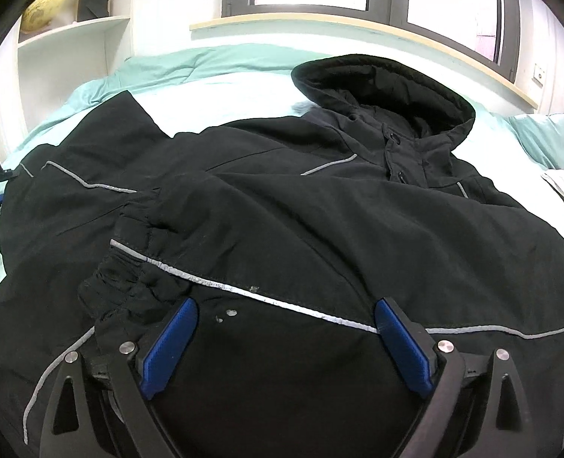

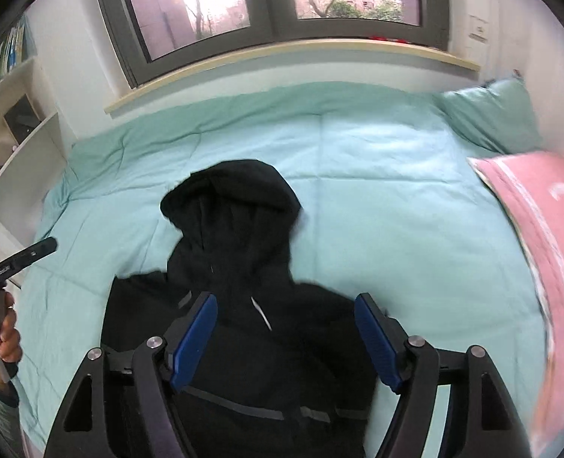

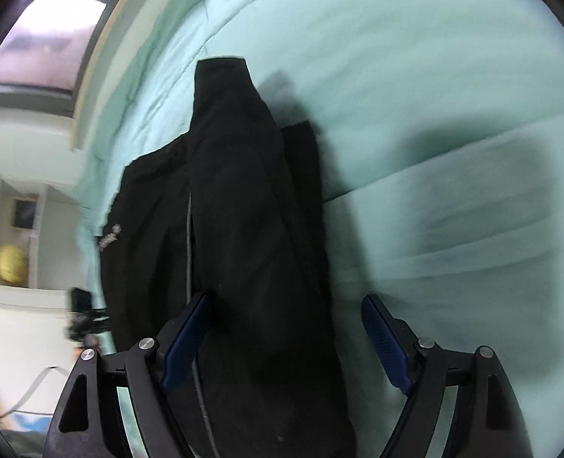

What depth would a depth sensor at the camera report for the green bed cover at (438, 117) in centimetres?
7.8 centimetres.
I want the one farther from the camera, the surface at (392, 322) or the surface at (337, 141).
The surface at (337, 141).
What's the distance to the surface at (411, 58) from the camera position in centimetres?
8.3 centimetres.
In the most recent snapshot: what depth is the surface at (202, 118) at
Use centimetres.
12.8 centimetres.
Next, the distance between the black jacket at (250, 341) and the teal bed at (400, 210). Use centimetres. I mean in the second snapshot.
30.5 centimetres.
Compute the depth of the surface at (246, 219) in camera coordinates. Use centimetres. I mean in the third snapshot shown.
10.7 centimetres.
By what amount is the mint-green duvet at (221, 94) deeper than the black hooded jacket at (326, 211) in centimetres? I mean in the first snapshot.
24.9 centimetres.
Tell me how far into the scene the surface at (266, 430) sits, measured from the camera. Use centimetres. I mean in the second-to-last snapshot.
19.0 centimetres.
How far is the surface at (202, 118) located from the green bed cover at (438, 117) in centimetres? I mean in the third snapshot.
13.3 centimetres.
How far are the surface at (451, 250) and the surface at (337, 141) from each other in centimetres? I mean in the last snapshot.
7.9 centimetres.
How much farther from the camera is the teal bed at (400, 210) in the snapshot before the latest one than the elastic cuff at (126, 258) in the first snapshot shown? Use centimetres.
23.5 centimetres.
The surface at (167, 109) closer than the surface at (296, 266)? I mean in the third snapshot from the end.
No.
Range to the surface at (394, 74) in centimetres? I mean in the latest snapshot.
9.1 centimetres.
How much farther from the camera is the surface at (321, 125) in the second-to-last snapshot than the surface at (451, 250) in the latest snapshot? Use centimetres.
42.6 centimetres.
